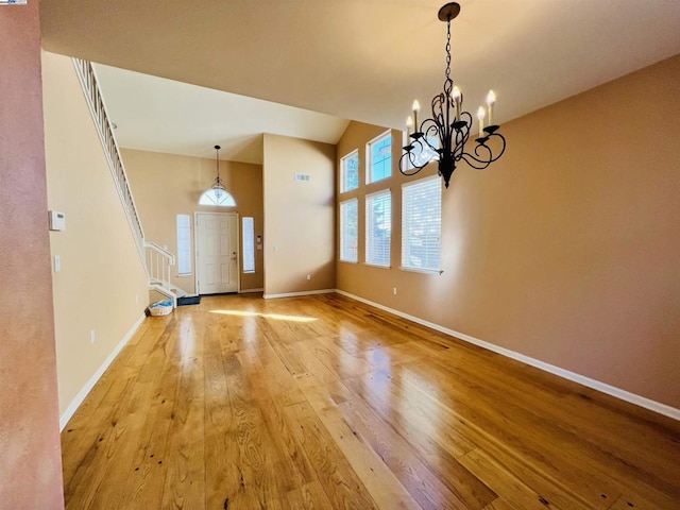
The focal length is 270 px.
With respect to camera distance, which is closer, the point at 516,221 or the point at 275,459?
the point at 275,459

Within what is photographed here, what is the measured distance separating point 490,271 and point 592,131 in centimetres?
162

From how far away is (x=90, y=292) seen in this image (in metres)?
2.54

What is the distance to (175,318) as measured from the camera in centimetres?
464

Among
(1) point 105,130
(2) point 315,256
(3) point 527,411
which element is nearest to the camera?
(3) point 527,411

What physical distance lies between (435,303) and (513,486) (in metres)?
2.64

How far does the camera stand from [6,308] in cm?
79

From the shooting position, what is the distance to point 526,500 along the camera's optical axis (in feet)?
4.50

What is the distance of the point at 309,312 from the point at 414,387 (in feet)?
9.17

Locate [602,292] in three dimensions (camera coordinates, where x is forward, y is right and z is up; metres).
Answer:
(2.42, 2.33, -0.33)

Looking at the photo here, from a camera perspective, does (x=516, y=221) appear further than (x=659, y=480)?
Yes

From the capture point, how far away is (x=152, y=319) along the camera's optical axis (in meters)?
4.55

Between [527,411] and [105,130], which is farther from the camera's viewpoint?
[105,130]

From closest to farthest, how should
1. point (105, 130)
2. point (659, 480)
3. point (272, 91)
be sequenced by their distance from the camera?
point (659, 480), point (272, 91), point (105, 130)

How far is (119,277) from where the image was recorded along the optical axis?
11.1 feet

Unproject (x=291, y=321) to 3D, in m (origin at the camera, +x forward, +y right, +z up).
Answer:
(4.44, -0.79, -1.08)

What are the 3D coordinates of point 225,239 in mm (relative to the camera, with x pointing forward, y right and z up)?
(7102, -2976, 401)

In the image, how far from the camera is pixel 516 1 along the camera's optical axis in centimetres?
161

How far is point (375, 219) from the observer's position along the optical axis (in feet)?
17.9

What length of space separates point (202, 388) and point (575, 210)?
379 cm

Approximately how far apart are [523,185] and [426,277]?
1.75m

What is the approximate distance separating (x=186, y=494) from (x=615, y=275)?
346cm

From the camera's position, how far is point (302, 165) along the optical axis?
21.2 feet
